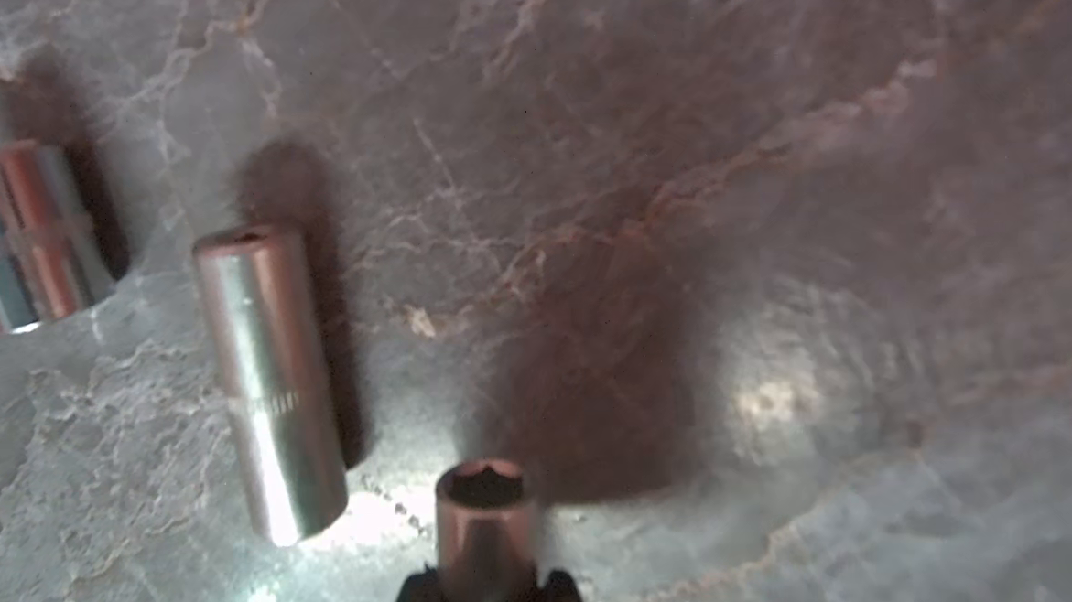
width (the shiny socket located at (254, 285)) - 1.5 cm
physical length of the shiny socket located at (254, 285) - 4.9 cm
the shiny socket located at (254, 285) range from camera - 9.3 cm
